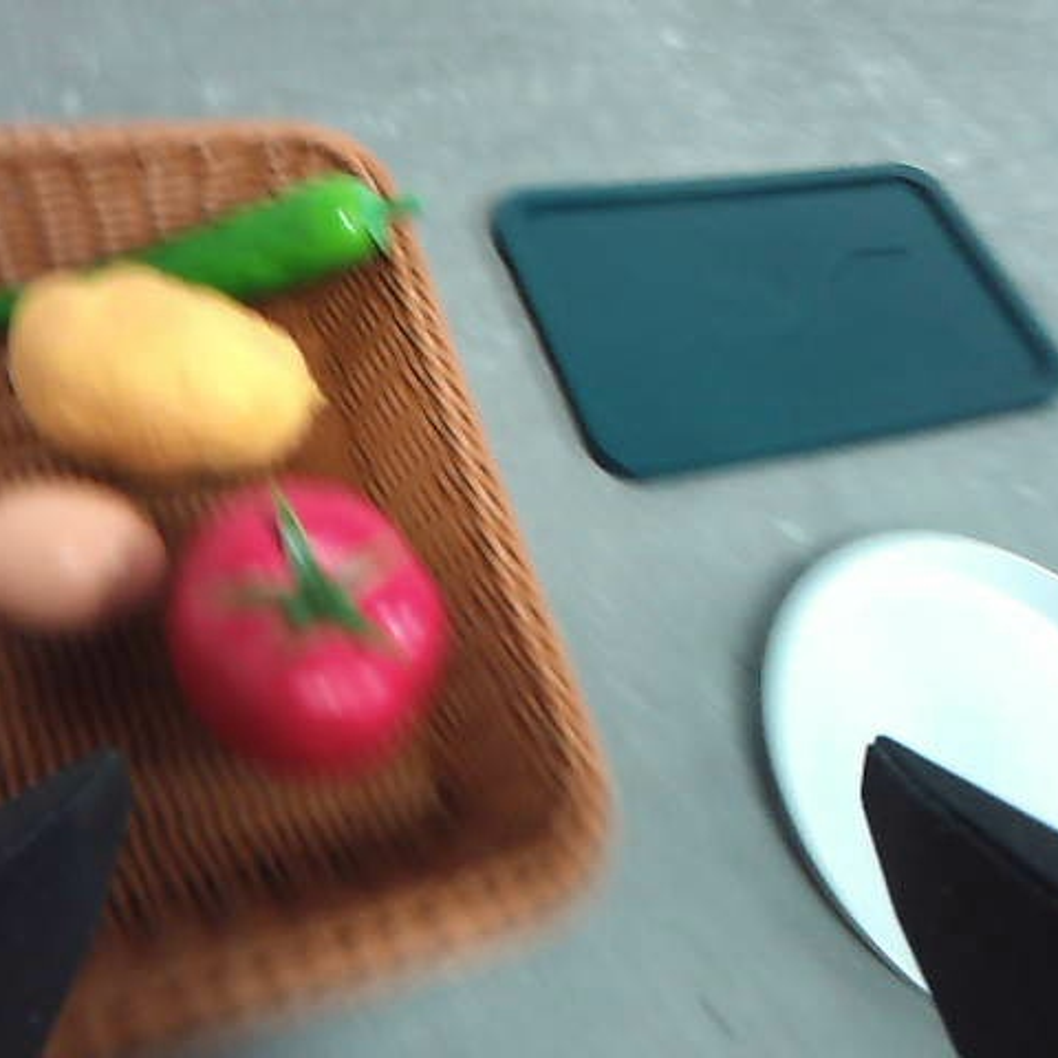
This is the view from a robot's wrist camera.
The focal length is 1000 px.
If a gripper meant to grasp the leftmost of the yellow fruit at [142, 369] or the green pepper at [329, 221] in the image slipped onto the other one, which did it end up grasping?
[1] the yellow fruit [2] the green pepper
2
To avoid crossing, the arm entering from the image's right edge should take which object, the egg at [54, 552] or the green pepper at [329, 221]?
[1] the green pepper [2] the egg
1
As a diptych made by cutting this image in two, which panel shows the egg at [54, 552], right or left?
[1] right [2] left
2
